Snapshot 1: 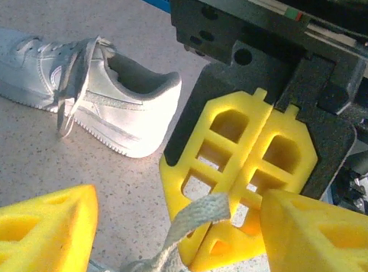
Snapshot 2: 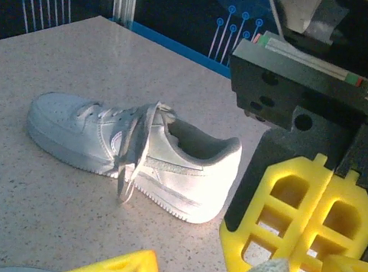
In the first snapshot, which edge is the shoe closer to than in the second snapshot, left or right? left
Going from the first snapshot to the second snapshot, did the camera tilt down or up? up
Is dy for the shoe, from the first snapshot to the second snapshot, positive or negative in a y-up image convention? negative
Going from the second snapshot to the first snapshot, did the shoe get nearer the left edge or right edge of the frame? left edge
